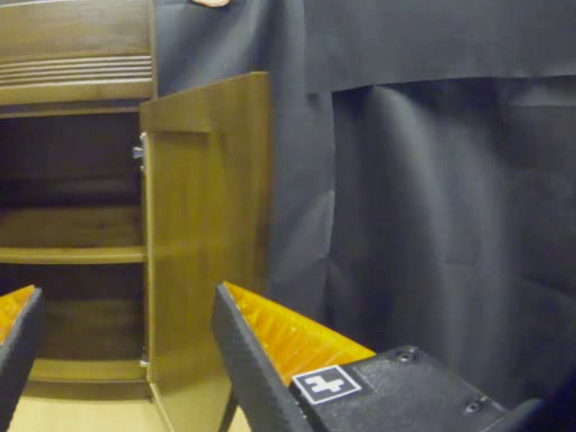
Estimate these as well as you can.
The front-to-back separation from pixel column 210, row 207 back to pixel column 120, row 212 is 404mm.
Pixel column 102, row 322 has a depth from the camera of 683mm.
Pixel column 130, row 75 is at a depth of 361mm.
